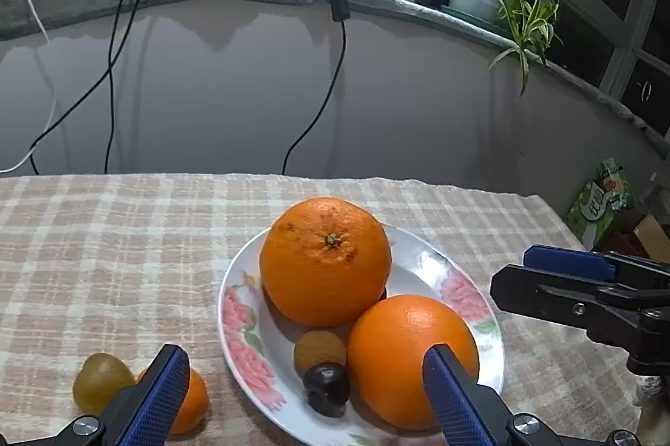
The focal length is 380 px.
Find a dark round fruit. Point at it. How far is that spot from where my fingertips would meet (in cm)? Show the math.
Where the fingertips would meet: pixel (306, 347), depth ≈ 13.1 cm
Dark round fruit: pixel (325, 382), depth ≈ 17.3 cm
Forward = object depth − fingertip depth = 17.3 − 13.1 = 4.2 cm
Right of the fingertips ≈ 0.9 cm
Down from the fingertips ≈ 2.9 cm
Distance = √(forward² + right² + down²) = √(4.2² + 0.9² + 2.9²) = 5.2 cm
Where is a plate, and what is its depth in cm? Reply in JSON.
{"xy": [257, 335], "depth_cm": 20.2}
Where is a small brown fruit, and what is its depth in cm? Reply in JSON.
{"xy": [318, 346], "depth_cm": 19.7}
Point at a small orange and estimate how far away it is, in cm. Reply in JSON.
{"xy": [392, 335], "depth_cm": 16.9}
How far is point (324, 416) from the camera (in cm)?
17.5
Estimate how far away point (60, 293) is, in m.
0.210
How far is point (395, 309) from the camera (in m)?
0.182
